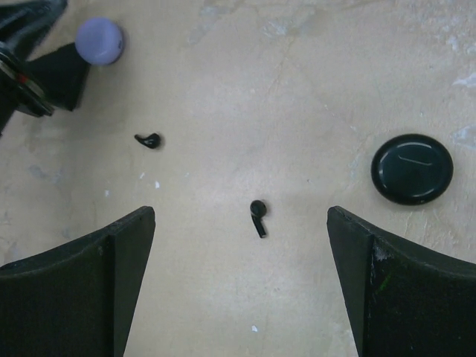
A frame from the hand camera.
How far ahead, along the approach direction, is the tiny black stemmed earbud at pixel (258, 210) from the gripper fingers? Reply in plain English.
5.4 centimeters.
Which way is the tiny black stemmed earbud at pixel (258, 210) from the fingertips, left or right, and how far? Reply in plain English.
From here, 1.4 centimeters right.
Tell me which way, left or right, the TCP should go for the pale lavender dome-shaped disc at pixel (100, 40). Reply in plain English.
Left, no doubt.
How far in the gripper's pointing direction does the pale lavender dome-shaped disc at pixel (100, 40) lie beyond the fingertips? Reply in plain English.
Close to 22.1 centimeters.
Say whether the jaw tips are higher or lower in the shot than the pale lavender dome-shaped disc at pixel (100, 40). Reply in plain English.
The jaw tips are lower in the shot.
